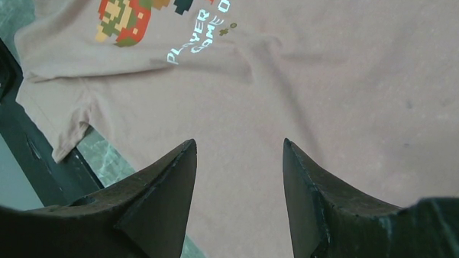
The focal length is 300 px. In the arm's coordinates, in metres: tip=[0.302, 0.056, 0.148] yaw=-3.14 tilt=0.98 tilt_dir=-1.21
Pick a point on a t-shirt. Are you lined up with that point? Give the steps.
T-shirt: at (335, 41)
Where the gripper would land if lowered vertically: (314, 133)
Error right in the picture: about 0.019 m
Error up in the picture: about 0.081 m
Picture right, in the arm's axes = (cos(yaw), sin(yaw)) = (cos(-3.14), sin(-3.14)) = (-1.000, -0.002)
Picture up, in the arm's axes = (-sin(yaw), cos(yaw)) = (0.002, -1.000)
Move = error right * picture right + error up * picture up = 0.019 * (-1.000, -0.002) + 0.081 * (0.002, -1.000) = (-0.019, -0.081) m
Goal = tip + move = (0.302, 0.056) + (-0.019, -0.081) = (0.283, -0.025) m
Length of the move = sqrt((-0.019)^2 + (-0.081)^2) = 0.083 m
Lined up (within 0.02 m)? 0.083 >= 0.02, so no
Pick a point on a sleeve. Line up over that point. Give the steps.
Sleeve: at (56, 104)
Where the gripper would land if lowered vertically: (314, 133)
Error right in the picture: about -0.394 m
Error up in the picture: about 0.032 m
Picture right, in the arm's axes = (cos(yaw), sin(yaw)) = (cos(-3.14), sin(-3.14)) = (-1.000, -0.002)
Picture up, in the arm's axes = (-sin(yaw), cos(yaw)) = (0.002, -1.000)
Move = error right * picture right + error up * picture up = -0.394 * (-1.000, -0.002) + 0.032 * (0.002, -1.000) = (0.394, -0.031) m
Goal = tip + move = (0.302, 0.056) + (0.394, -0.031) = (0.696, 0.025) m
Length of the move = sqrt(0.394^2 + (-0.031)^2) = 0.395 m
Already lined up (within 0.02 m)? 0.395 >= 0.02, so no
